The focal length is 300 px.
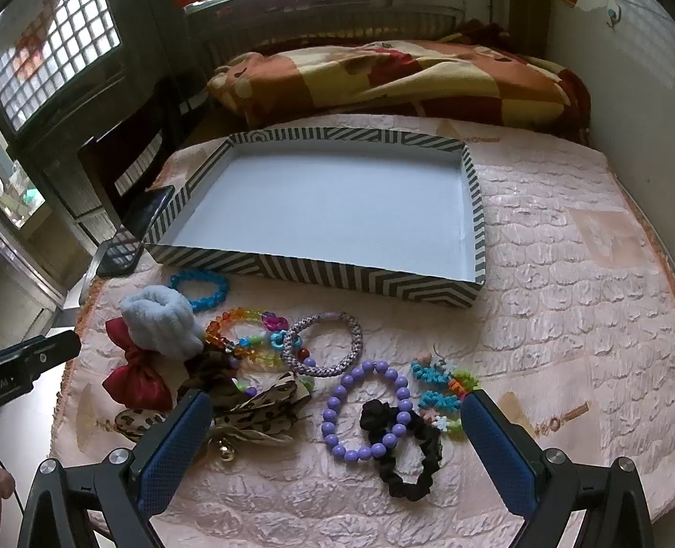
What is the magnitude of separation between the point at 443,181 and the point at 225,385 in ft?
1.00

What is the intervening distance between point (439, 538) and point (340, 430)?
0.11 m

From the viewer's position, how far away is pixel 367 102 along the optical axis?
0.40 m

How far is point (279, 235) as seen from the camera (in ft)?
0.95

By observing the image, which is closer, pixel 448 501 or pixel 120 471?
pixel 120 471

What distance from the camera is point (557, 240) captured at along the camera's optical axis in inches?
10.38

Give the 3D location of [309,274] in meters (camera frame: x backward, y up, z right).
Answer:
(-0.235, 0.000, -0.022)

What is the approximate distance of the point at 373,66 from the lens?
0.37 m

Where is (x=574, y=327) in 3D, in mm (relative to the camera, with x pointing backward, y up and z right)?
(-202, -41, 215)

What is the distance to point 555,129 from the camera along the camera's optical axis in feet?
1.24

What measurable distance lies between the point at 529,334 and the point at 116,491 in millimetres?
270

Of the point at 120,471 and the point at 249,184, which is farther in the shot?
the point at 249,184

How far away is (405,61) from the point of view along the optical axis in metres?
0.36

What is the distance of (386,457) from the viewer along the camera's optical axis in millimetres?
159

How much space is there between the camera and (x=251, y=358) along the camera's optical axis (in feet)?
0.69

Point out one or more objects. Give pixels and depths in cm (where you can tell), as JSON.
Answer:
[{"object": "turquoise bead bracelet", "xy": [199, 289]}, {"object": "black fabric scrunchie", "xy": [424, 479], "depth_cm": 13.7}, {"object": "lilac round-bead bracelet", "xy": [329, 414]}, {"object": "grey-and-purple woven cord bangle", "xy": [353, 347]}, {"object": "leopard-print ribbon bow", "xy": [262, 414], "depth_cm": 17.1}]

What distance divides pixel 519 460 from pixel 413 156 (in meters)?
0.36

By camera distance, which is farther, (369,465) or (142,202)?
(142,202)
